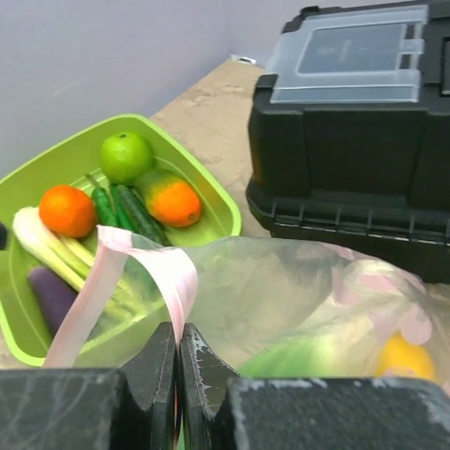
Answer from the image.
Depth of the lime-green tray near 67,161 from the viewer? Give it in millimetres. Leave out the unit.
636
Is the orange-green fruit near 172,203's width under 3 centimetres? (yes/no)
No
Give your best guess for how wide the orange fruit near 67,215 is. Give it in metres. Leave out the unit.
0.078
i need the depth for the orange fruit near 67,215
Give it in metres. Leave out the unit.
0.536
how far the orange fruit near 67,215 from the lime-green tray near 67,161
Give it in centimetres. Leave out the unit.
13.6
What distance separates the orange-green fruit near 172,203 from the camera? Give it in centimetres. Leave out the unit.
51.0
